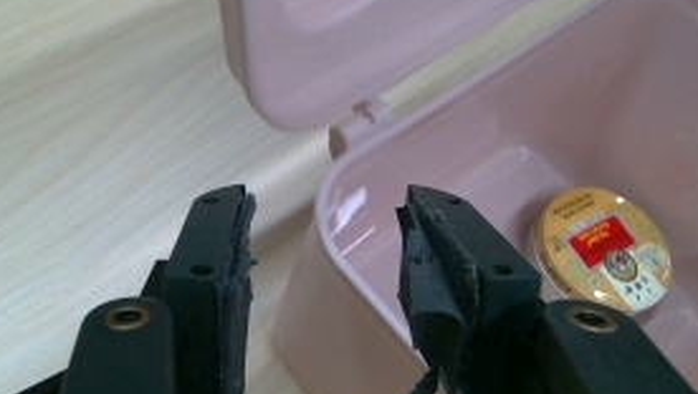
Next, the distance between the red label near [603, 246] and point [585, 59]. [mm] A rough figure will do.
94 mm or so.
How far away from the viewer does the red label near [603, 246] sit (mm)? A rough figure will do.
Roughly 295 mm.
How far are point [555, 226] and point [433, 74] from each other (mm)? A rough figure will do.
129 mm
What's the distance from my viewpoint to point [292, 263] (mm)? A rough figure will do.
That's 278 mm.
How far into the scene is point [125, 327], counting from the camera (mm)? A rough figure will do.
That's 64 mm.
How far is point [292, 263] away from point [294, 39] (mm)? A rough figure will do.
Roughly 155 mm in a straight line.
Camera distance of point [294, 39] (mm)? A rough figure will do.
Its depth is about 143 mm.
